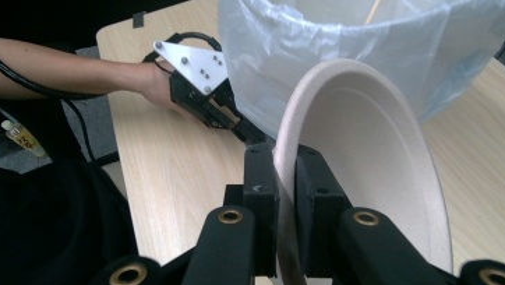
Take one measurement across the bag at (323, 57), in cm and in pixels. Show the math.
Real span ≈ 22.4 cm
Edges: (225, 57), (490, 57)
Apparent span = 490 - 225 = 265 px
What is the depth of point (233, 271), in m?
0.054
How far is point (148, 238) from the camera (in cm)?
37.0
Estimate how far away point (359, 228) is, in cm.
6.5
